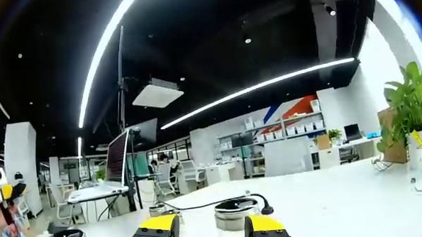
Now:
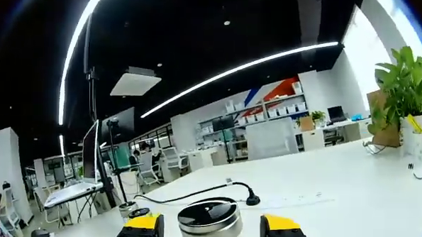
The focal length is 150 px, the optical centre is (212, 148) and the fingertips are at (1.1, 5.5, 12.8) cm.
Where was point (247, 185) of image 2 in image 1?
[263, 197]
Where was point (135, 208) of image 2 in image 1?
[163, 210]
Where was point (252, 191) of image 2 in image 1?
[267, 202]
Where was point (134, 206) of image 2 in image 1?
[163, 208]
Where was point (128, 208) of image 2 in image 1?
[158, 210]
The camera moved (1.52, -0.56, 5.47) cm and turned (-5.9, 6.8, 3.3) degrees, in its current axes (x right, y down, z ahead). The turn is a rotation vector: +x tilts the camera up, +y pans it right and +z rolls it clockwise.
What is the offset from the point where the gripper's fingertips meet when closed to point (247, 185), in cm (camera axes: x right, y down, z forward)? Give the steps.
Match in image 1: (263, 197)
Lens distortion: small
Without the rotation = (263, 197) rotated by (5.9, -6.8, -3.3) degrees = (245, 177)
Disparity in y = 177 - 185 = -8 px, too small to triangulate
Depth ≈ 36.4 cm
Right of the camera ≈ 8.6 cm
Down from the camera ≈ 9.3 cm
From the fingertips = (right, down, depth) - fingertips = (8.6, 9.3, 36.4) - (1.1, 5.5, 12.8) = (7.5, 3.8, 23.6) cm
Would the fingertips close on that exact spot? no
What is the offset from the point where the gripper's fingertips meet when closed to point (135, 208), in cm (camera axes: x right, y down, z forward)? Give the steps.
Match in image 1: (163, 210)
Lens distortion: too large to triangulate
Depth ≈ 26.6 cm
Right of the camera ≈ -16.3 cm
Down from the camera ≈ 12.5 cm
From the fingertips = (right, down, depth) - fingertips = (-16.3, 12.5, 26.6) - (1.1, 5.5, 12.8) = (-17.4, 7.0, 13.8) cm
Would the fingertips close on that exact spot? no
